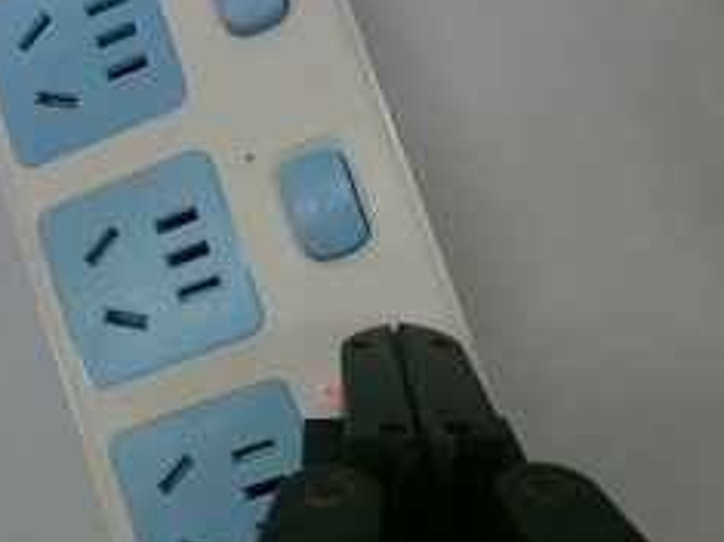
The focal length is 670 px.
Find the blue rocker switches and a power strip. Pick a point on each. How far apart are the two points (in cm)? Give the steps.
Blue rocker switches: at (325, 201), depth ≈ 11.3 cm
Power strip: at (53, 321), depth ≈ 12.0 cm
Offset across the image ≈ 5.3 cm
Depth offset = 12.0 - 11.3 = 0.7 cm
Distance = √(offset across the image² + depth offset²) = √(5.3² + 0.7²) = 5.3 cm
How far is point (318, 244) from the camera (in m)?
0.113
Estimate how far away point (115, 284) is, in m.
0.118
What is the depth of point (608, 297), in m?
0.135
